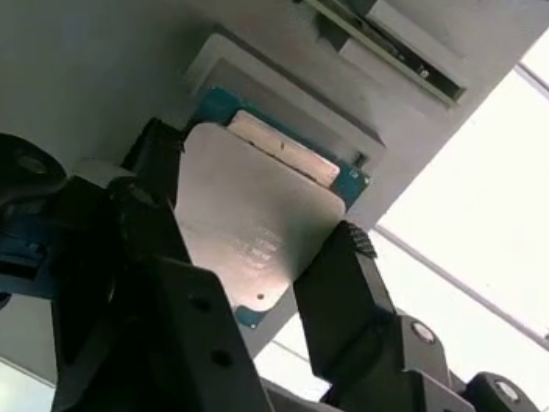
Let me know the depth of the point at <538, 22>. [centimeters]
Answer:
17.1 cm
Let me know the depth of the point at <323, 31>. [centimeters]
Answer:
16.8 cm
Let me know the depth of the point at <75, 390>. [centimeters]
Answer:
9.4 cm
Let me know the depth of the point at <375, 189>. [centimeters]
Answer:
18.8 cm
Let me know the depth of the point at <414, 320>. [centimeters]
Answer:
12.9 cm
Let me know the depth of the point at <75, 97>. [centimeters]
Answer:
17.0 cm
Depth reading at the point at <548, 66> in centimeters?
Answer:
18.5 cm
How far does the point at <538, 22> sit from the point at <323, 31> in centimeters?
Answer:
5.6 cm
